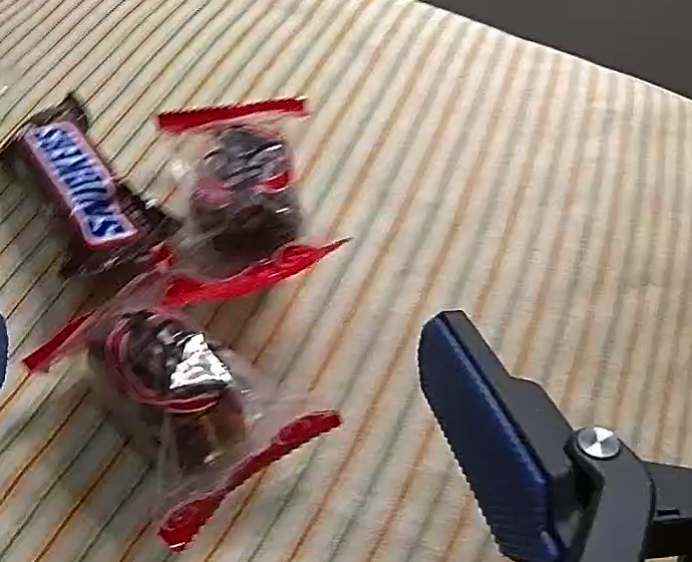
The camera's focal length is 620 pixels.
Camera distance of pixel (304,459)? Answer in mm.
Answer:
It's 169 millimetres away.
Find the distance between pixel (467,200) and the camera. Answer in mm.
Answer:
219 millimetres from the camera.
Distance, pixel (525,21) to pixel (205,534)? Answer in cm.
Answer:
Best guess: 60 centimetres.
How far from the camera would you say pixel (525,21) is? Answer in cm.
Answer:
About 59 centimetres from the camera.
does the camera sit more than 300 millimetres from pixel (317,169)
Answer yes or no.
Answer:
No
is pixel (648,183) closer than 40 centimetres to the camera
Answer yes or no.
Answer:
Yes
